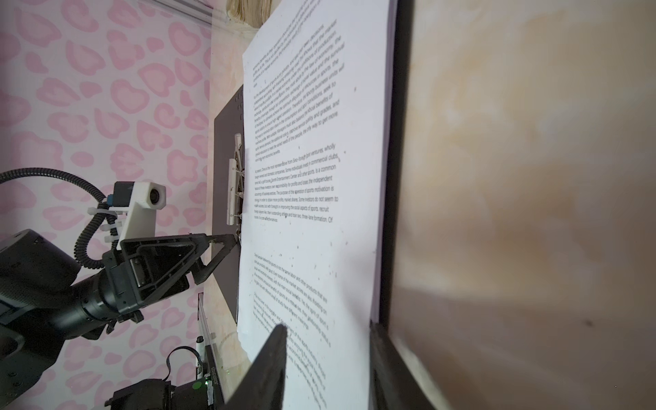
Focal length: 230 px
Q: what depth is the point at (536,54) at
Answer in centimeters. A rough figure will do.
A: 6
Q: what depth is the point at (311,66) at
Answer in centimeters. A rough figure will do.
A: 15
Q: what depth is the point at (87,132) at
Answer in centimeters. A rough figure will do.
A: 53
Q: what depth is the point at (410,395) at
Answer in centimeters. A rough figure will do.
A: 6
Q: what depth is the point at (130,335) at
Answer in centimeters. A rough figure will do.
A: 63
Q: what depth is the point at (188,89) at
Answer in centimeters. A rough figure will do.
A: 62
